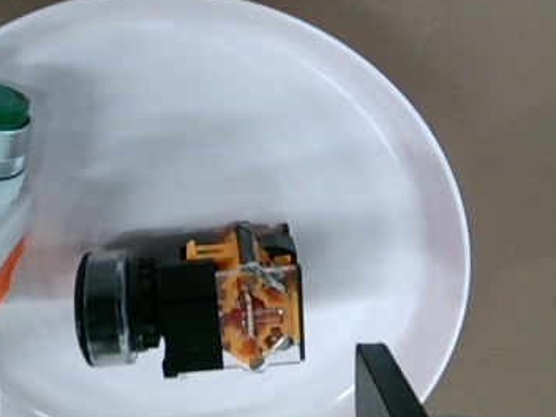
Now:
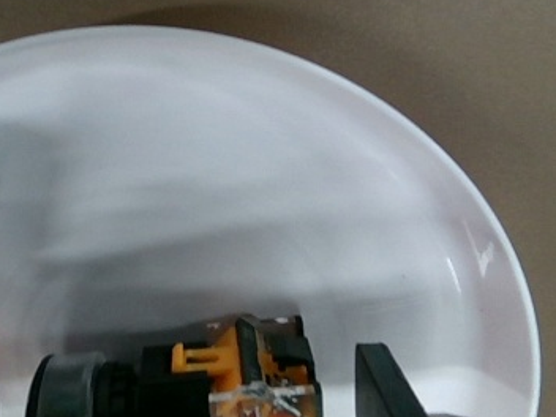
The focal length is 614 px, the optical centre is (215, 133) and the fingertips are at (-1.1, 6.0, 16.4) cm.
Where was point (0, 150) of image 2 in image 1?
[54, 89]
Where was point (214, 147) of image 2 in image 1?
[221, 88]
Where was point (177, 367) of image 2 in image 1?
[190, 256]
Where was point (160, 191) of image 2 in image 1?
[178, 122]
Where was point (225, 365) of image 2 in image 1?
[227, 255]
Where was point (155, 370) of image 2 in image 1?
[174, 257]
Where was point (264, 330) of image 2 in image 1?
[258, 233]
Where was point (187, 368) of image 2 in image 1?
[198, 257]
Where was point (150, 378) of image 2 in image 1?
[170, 262]
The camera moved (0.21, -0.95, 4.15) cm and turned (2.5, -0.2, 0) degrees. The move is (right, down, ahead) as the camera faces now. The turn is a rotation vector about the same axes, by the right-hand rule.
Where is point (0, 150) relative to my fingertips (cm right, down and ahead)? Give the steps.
In image 1: (54, 89)
Lens distortion: small
Corrected for the turn = (54, 89) rotated by (-2.5, 0.2, 0) degrees = (57, 116)
Shift in x = 57 − 0 = 57 px
Pixels from centre = 57 − 215 = -158 px
Depth = (focal length × move right − pixels from centre × move ahead) / shift = (614 × 0.21 − (-158) × 4.15) / 57 = (128.94 − (-655.7)) / 57 = 784.64 / 57 = 13.8 cm
Right of the camera = (x − centre x) × depth / focal length = (0 − 215) × 13.8 / 614 = -4.8 cm
Down from the camera = (y − centre y) × depth / focal length = (150 − 133) × 13.8 / 614 = 0.4 cm
Offset = (right, down, depth) − fingertips = (-4.8, 0.4, 13.8) − (-1.1, 6.0, 16.4) = (-3.7, -5.6, -2.6) cm
Between the fingers? no
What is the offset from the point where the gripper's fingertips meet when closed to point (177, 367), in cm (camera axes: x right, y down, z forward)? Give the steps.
In image 1: (190, 256)
Lens distortion: small
Corrected for the turn = (190, 256) rotated by (-2.5, 0.2, 0) degrees = (192, 284)
Shift in y = 284 − 367 = -83 px
Pixels from centre = 284 − 133 = 151 px
Depth = (focal length × move down − pixels from centre × move ahead) / shift = (614 × (-0.95) − 151 × 4.15) / (-83) = (-583.3 − 626.65) / (-83) = -1209.95 / (-83) = 14.6 cm
Right of the camera = (x − centre x) × depth / focal length = (177 − 215) × 14.6 / 614 = -0.9 cm
Down from the camera = (y − centre y) × depth / focal length = (367 − 133) × 14.6 / 614 = 5.6 cm
Offset = (right, down, depth) − fingertips = (-0.9, 5.6, 14.6) − (-1.1, 6.0, 16.4) = (0.2, -0.4, -1.8) cm
Between the fingers? yes
